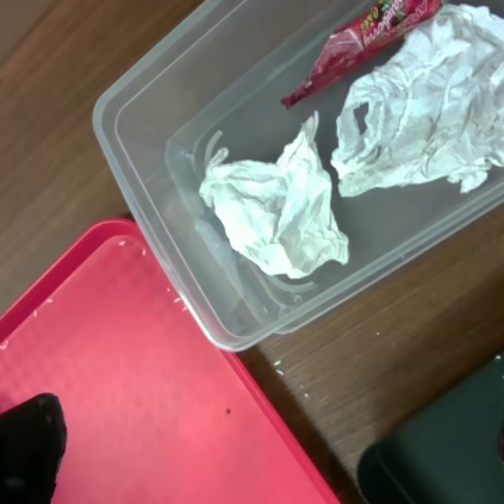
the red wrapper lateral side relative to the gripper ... right
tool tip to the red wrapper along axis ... 0.275 m
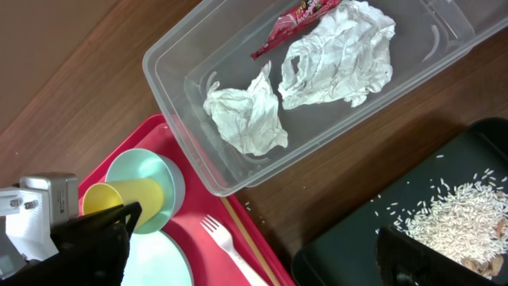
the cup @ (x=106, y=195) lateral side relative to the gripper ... left
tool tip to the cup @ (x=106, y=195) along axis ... 0.193 m
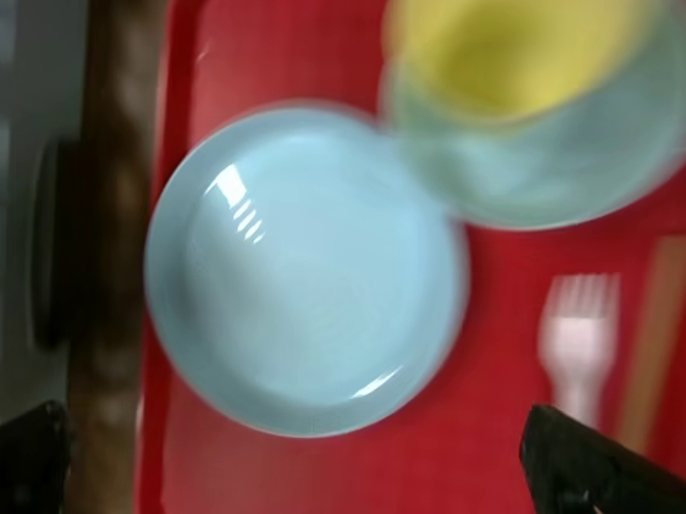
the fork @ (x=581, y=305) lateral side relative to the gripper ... right
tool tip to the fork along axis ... 0.130 m
